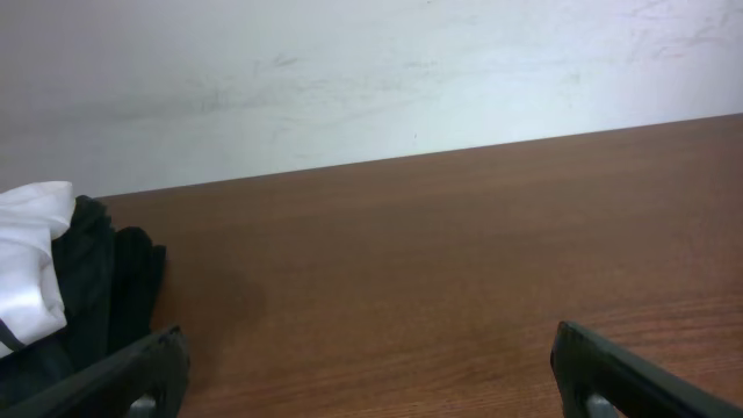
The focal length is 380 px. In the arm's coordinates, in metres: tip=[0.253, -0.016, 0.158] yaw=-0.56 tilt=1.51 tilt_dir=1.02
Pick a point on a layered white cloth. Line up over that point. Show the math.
Layered white cloth: pixel (37, 204)
Spot straight below the gripper: below the picture
Gap right in the picture ≈ -0.286 m
Gap up in the picture ≈ 0.203 m
Picture right, in the arm's axes = (cos(yaw), sin(yaw)) = (cos(-0.56), sin(-0.56)) = (0.847, -0.531)
Picture up, in the arm's axes = (-sin(yaw), cos(yaw)) = (0.531, 0.847)
Move = gap right × picture right + gap up × picture up = -0.286 × (0.847, -0.531) + 0.203 × (0.531, 0.847) = (-0.134, 0.324) m
Goal = tip + move = (0.253, -0.016) + (-0.134, 0.324) = (0.119, 0.308) m
Length of the move = √((-0.134)² + 0.324²) = 0.351 m
Already lined up (within 0.02 m)? 0.351 ≥ 0.02, so no
